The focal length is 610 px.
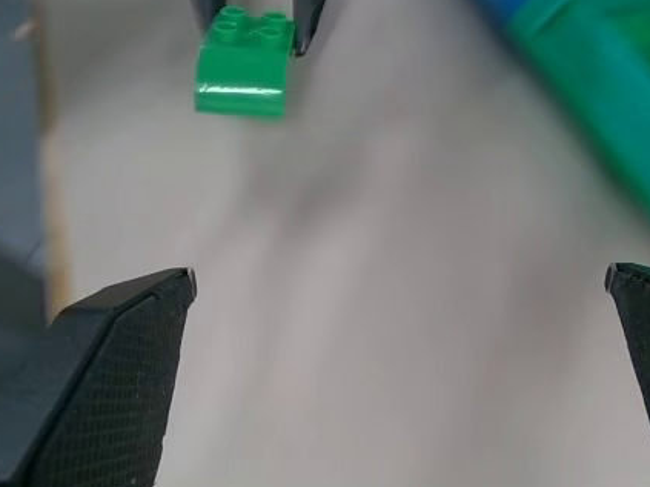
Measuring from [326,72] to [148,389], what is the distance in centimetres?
20.7

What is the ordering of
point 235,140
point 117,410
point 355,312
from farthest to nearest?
1. point 235,140
2. point 355,312
3. point 117,410

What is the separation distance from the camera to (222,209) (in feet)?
0.72

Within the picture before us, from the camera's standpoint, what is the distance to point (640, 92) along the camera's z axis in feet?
0.65

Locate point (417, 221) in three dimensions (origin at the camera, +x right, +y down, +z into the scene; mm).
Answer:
(34, -8, 218)

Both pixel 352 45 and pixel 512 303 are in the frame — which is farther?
pixel 352 45

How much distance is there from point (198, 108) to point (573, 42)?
5.67 inches

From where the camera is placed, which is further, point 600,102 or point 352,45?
point 352,45

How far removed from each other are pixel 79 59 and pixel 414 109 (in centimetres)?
14.6

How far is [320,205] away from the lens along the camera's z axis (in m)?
0.22

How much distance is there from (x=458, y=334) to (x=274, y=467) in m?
0.07

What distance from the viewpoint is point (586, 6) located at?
0.720 feet

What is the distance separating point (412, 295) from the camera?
200 mm

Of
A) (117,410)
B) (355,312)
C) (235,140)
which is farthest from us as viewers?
(235,140)

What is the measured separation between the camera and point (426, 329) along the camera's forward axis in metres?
0.19

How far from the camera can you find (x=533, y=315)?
19.3 cm

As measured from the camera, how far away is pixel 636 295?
91 mm

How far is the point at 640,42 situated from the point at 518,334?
131mm

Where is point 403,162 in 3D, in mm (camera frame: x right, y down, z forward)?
(31, -32, 235)

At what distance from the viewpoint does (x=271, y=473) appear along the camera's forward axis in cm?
16.6

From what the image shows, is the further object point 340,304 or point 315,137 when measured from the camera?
point 315,137

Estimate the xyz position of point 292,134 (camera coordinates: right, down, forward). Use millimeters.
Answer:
(-12, -43, 242)

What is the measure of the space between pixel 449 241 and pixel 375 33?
0.12 m
